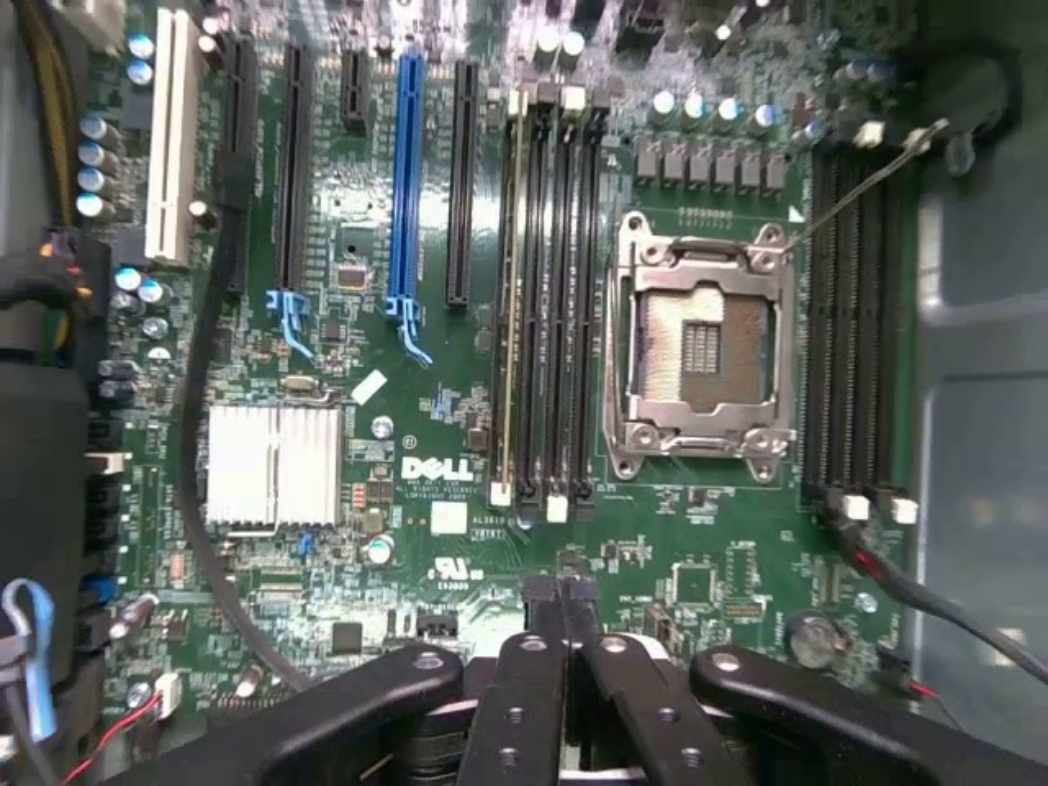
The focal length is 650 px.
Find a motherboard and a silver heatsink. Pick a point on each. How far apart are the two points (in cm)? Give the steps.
Motherboard: pixel (533, 339), depth ≈ 24.3 cm
Silver heatsink: pixel (274, 457), depth ≈ 22.6 cm
Gap across the image ≈ 10.1 cm
Depth gap = 24.3 − 22.6 = 1.7 cm
Total distance = √(gap across the image² + depth gap²) = √(10.1² + 1.7²) = 10.2 cm
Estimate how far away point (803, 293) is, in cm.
25.9
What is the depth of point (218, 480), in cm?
22.5
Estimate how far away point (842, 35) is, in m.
0.262
